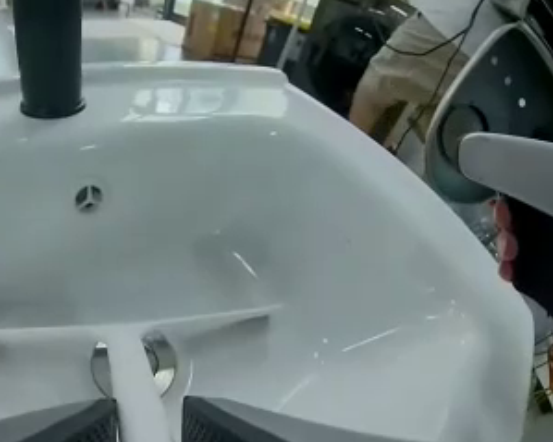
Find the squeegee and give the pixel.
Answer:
(115, 330)

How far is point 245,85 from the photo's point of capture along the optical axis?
1.004 ft

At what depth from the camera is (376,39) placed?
52.86 inches

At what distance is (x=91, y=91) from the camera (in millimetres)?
187

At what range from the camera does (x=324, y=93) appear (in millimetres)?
1545

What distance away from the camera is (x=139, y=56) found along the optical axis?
1.846 metres

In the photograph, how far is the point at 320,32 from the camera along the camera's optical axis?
4.533 ft

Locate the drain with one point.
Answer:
(87, 198)

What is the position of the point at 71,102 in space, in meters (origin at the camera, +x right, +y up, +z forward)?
(-0.123, 0.083, 0.143)

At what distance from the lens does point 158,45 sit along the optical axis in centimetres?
223.5

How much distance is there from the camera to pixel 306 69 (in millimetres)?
1499

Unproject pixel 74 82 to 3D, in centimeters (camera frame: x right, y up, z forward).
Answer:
(-11.4, 9.3, 13.7)
